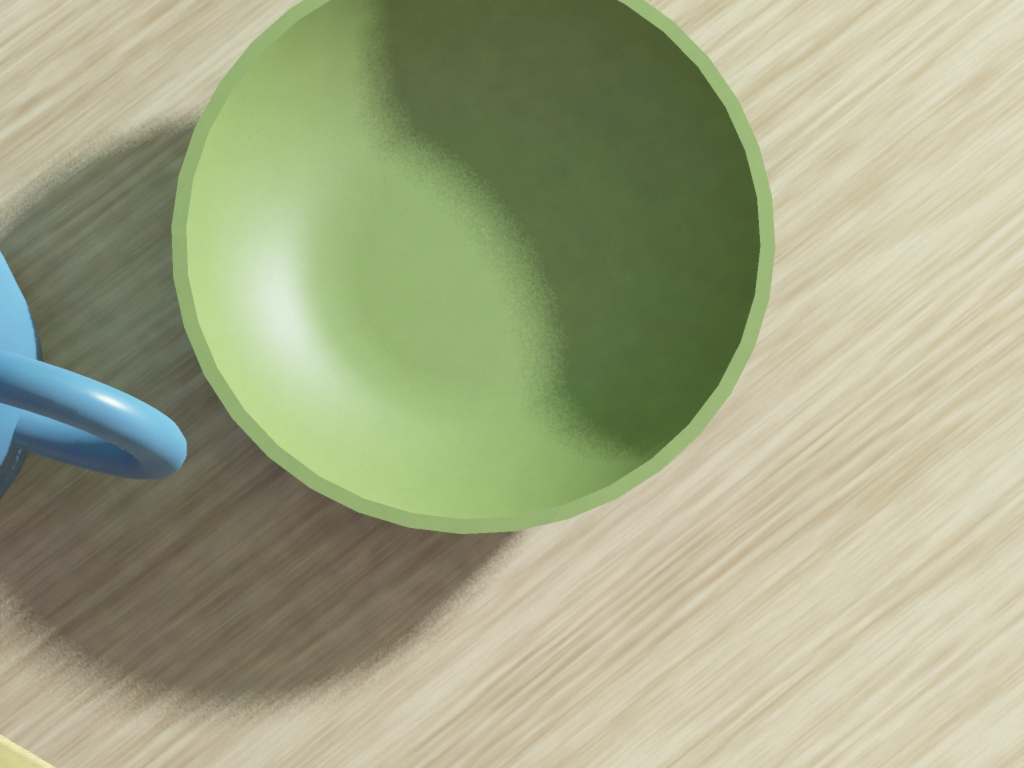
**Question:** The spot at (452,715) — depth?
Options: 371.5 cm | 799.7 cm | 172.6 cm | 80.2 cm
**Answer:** 80.2 cm

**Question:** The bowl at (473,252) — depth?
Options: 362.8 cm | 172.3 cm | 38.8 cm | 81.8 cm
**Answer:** 81.8 cm

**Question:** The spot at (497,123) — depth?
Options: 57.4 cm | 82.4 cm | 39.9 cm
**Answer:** 82.4 cm

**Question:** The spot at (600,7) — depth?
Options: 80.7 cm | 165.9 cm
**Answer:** 80.7 cm

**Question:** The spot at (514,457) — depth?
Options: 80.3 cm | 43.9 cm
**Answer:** 80.3 cm

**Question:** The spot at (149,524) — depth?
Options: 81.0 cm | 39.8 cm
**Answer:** 81.0 cm

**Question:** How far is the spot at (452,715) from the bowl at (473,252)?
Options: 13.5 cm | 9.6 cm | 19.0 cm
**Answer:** 9.6 cm

